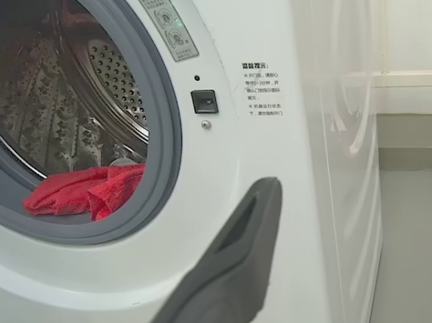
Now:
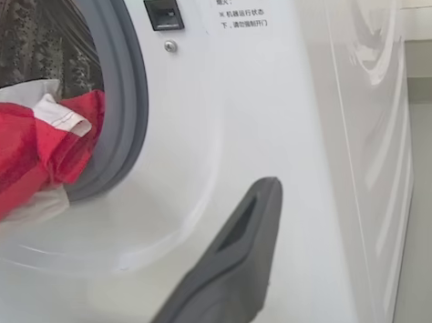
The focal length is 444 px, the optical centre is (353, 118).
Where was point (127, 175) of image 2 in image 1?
[151, 222]
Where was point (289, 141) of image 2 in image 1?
[289, 197]
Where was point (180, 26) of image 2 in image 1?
[215, 111]
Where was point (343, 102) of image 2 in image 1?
[329, 169]
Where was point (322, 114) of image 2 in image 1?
[315, 178]
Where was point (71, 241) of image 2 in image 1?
[89, 281]
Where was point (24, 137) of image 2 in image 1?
[75, 189]
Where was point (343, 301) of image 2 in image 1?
out of view
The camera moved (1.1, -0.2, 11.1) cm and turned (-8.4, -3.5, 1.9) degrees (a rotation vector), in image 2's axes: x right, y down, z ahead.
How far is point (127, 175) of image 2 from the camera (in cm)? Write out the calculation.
Same point in image 1: (151, 222)
Lens distortion: small
Corrected for the turn = (151, 222) rotated by (8.4, 3.5, -1.9) degrees = (190, 159)
Disparity in x = 190 - 127 = 63 px
Pixels from centre = 190 - 353 = -163 px
Depth = (focal length · move right - pixels from centre · move ahead) / disparity = (444 · 1.1 - (-163) · 11.1) / 63 = (488.4 - (-1809.3)) / 63 = 2297.7 / 63 = 36.5 cm
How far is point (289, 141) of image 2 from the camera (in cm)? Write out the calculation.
Same point in image 1: (289, 197)
Lens distortion: small
Corrected for the turn = (289, 197) rotated by (8.4, 3.5, -1.9) degrees = (319, 132)
Disparity in x = 319 - 289 = 30 px
Pixels from centre = 319 - 353 = -34 px
Depth = (focal length · move right - pixels from centre · move ahead) / disparity = (444 · 1.1 - (-34) · 11.1) / 30 = (488.4 - (-377.4)) / 30 = 865.8 / 30 = 28.9 cm
